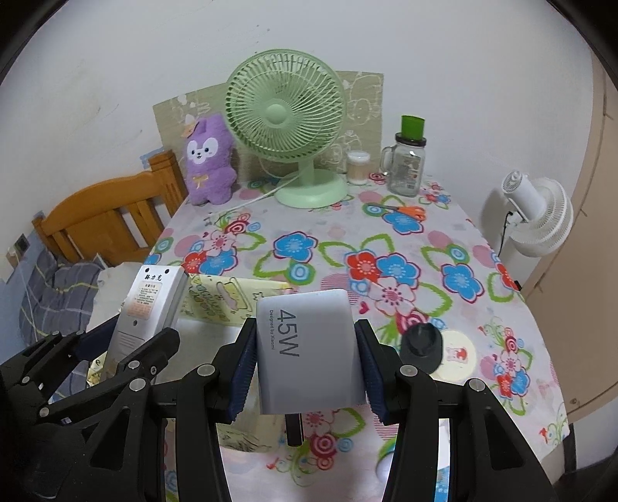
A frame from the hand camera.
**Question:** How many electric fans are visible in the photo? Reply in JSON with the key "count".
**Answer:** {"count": 2}

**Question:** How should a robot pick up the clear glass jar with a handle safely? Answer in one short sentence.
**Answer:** Grip it gently but firmly around its body and keep it upright, since glass can break.

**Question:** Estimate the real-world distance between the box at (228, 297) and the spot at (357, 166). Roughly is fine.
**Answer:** Approx. 44cm.

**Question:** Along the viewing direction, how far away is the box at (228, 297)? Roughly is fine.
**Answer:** Approx. 25cm.

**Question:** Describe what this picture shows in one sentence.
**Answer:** A black gripper holds a white block marked 45W above a table with a floral cloth, where a green fan, a purple plush toy and a jar stand near the wall.

